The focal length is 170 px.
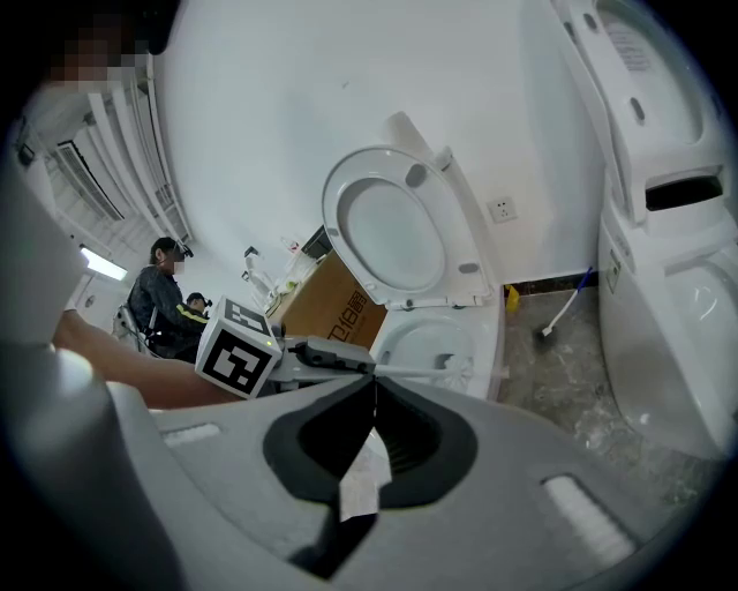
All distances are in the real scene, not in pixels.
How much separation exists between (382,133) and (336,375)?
419mm

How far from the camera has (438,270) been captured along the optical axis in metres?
0.373

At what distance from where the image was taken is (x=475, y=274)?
0.322m

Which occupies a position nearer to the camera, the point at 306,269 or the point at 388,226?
the point at 388,226

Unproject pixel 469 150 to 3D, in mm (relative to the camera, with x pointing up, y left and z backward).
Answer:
(414, -287, -391)

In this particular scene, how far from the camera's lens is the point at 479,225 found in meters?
0.334

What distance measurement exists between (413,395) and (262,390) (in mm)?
160

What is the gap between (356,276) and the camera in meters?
0.542

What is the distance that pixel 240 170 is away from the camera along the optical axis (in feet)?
2.618

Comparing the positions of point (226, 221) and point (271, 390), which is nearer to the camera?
point (271, 390)

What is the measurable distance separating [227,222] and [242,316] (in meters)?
1.940

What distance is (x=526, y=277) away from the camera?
60.4cm

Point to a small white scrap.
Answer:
(363, 479)

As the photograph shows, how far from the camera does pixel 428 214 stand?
29.0 centimetres

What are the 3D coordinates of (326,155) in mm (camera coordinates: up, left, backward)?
(538, 181, -578)

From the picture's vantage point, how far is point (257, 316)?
0.603ft

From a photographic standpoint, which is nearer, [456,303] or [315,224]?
[456,303]

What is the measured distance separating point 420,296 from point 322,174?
0.650 meters
